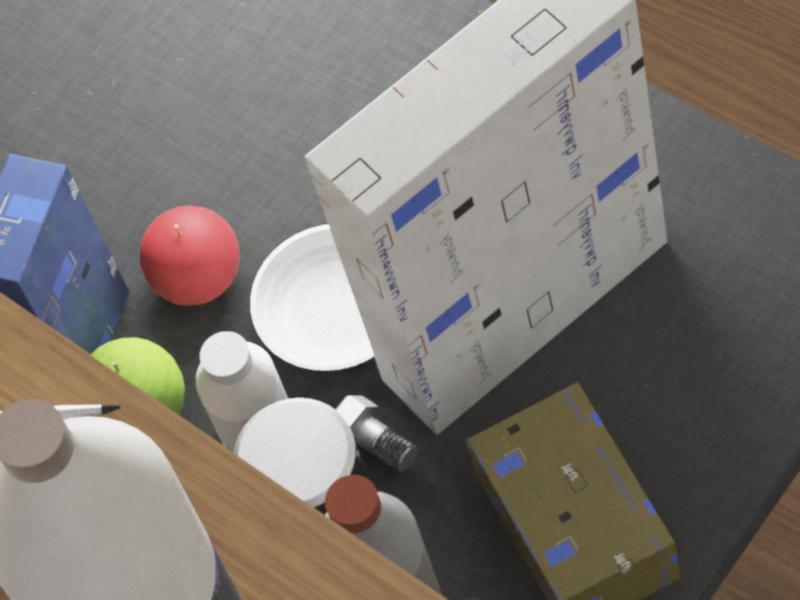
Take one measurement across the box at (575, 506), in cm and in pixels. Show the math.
Real size ≈ 8.5 cm
Opposite edges: (514, 542), (633, 474)
Size in pixels = sqrt((633 - 514)^2 + (542 - 474)^2) = 137 px
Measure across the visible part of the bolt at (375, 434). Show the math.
Real size ≈ 5.9 cm
Opposite edges: (343, 400), (407, 467)
Size in pixels = sqrt((407 - 343)^2 + (467 - 400)^2) = 93 px
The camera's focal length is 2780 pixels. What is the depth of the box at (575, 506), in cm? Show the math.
Depth = focal length * real size / size in pixels = 2780 * 8.5 / 137 = 172.5 cm
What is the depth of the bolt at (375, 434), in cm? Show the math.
Depth = focal length * real size / size in pixels = 2780 * 5.9 / 93 = 176.4 cm
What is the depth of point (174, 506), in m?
1.17
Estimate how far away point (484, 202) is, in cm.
159.6
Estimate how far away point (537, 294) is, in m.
1.72
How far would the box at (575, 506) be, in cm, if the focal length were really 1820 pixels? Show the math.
Depth = focal length * real size / size in pixels = 1820 * 8.5 / 137 = 112.9 cm
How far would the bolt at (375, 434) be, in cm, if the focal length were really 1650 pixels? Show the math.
Depth = focal length * real size / size in pixels = 1650 * 5.9 / 93 = 104.7 cm
